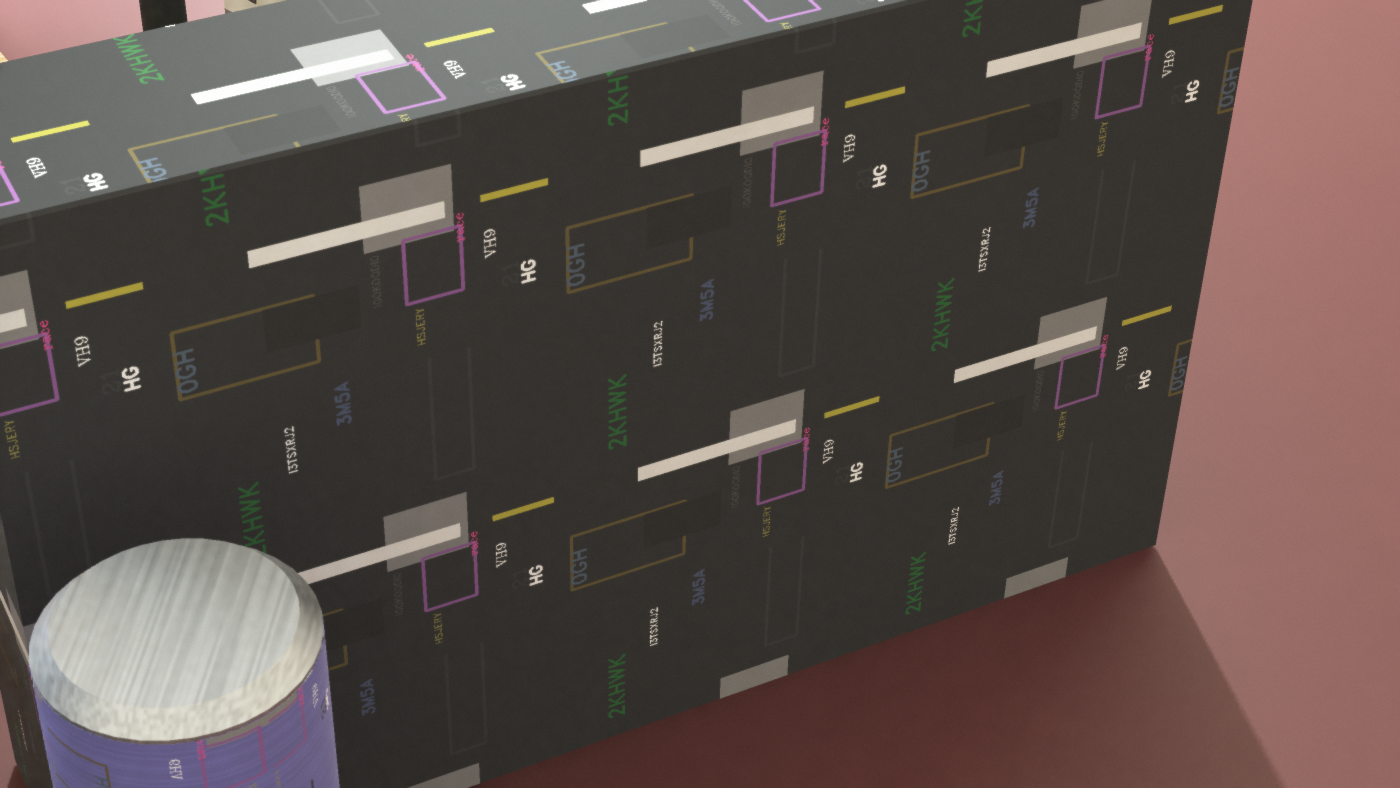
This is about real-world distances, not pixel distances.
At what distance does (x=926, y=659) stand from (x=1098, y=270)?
0.368 feet

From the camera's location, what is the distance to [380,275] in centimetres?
50.1

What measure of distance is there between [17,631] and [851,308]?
0.197 metres

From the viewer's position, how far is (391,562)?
0.547 meters

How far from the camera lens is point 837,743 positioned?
617mm

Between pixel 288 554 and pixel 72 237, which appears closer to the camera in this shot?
pixel 72 237

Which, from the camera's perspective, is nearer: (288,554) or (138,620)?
(138,620)

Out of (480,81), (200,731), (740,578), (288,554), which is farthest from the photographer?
(740,578)

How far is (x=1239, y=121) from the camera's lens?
33.62 inches

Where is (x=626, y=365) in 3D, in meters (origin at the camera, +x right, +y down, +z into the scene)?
(-0.016, -0.006, 0.547)

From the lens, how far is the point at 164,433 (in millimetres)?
498

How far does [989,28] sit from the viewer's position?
0.541m

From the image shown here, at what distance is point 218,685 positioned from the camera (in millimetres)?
439

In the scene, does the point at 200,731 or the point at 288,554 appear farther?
the point at 288,554

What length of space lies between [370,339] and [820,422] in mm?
124

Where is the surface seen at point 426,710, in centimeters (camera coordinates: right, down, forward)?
(-6.4, 7.4, 57.9)

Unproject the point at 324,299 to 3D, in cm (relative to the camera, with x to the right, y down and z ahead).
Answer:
(-7.5, -1.9, 49.8)

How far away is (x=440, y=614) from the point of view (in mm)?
563

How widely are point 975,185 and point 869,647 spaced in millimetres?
138

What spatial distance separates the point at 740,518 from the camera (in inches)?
23.33

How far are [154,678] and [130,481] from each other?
0.071m

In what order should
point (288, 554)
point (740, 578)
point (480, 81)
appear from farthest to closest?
point (740, 578) > point (288, 554) > point (480, 81)

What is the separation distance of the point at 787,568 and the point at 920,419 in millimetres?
49
